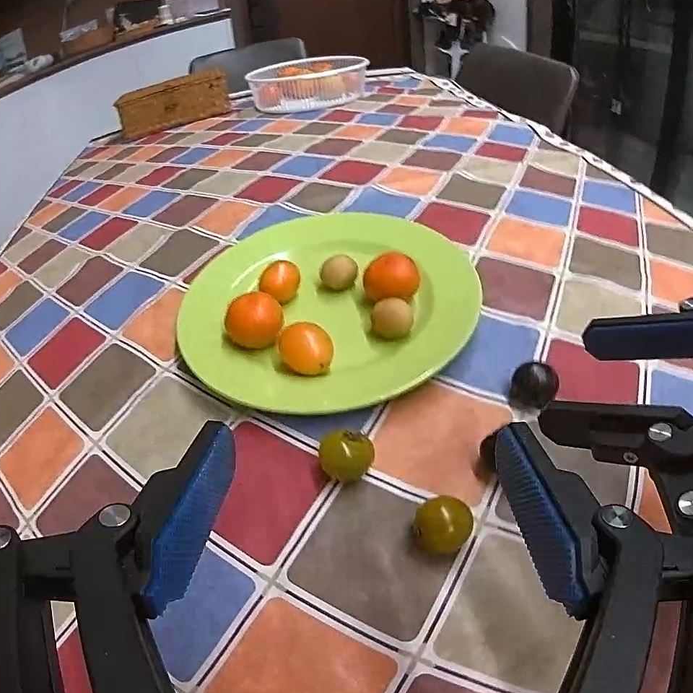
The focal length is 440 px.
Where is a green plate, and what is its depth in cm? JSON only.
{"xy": [372, 371], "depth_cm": 26.0}
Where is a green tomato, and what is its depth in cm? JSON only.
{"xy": [343, 452], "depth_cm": 20.8}
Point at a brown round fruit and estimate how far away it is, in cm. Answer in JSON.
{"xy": [392, 319], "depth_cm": 28.0}
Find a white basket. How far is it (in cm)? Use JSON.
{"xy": [328, 87], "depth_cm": 79.2}
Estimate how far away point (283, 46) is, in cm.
114.9
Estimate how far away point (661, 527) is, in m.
0.173
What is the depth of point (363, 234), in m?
0.378
